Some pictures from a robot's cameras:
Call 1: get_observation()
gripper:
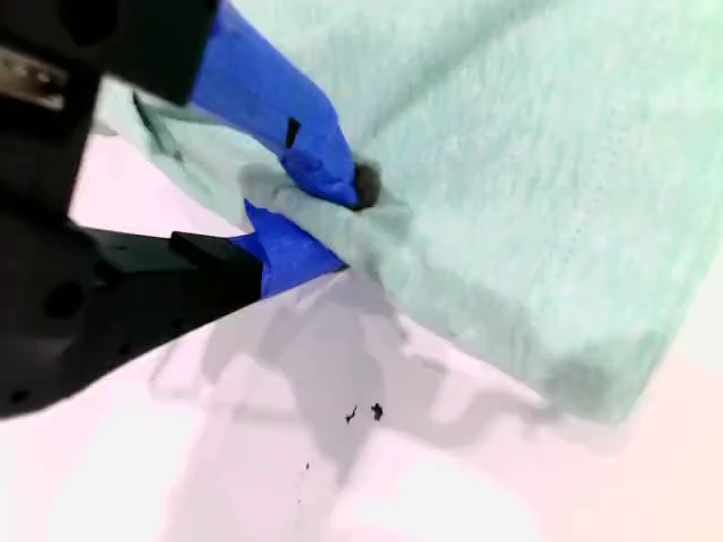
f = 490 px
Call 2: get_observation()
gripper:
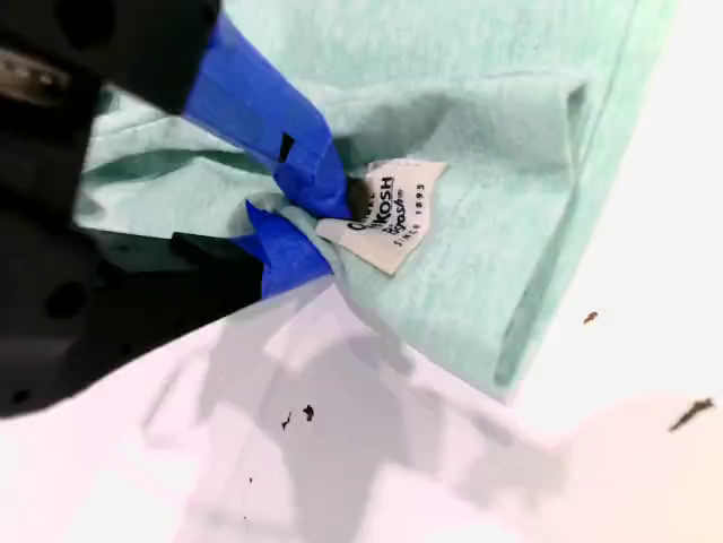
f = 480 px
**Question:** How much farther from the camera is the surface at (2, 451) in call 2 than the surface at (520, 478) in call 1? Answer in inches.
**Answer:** 2.5

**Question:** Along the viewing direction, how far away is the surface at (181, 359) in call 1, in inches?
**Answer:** 5.0

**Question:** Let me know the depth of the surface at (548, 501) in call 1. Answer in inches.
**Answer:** 3.0

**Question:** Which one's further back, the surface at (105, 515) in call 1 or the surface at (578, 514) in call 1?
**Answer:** surface at (105, 515) in call 1

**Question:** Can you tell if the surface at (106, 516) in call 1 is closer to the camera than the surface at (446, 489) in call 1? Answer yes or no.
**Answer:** no

